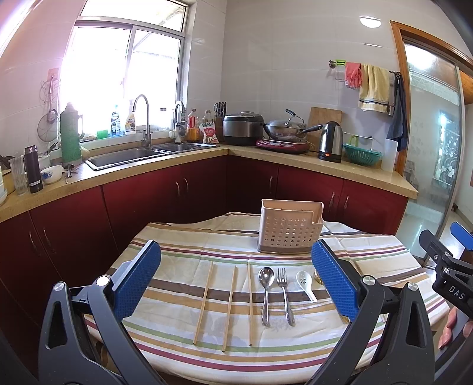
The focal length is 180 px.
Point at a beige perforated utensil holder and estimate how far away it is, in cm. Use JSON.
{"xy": [290, 231], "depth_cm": 47.2}
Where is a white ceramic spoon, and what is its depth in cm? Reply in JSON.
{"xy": [306, 284], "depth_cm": 38.0}
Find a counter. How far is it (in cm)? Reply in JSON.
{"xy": [165, 164], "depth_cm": 77.2}
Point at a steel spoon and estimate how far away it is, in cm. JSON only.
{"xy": [265, 292], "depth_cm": 36.4}
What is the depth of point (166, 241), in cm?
52.5
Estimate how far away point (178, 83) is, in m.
1.397
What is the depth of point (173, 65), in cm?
130.5
